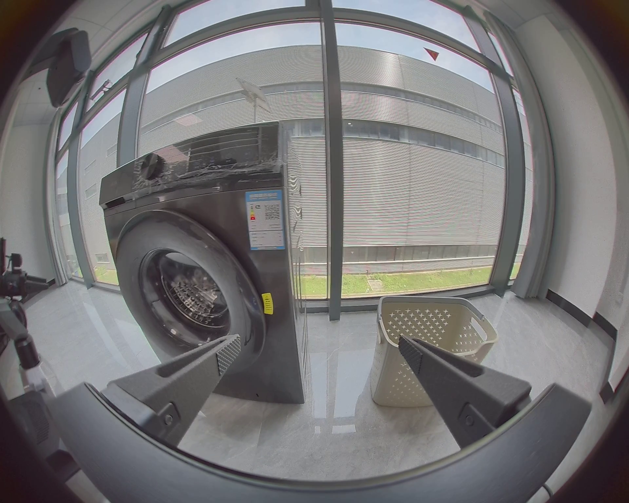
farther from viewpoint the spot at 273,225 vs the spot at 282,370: The spot at 282,370
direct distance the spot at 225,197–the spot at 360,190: 28.5 in
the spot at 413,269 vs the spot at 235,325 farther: The spot at 413,269
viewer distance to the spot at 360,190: 33.2 in
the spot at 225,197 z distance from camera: 11.1 in
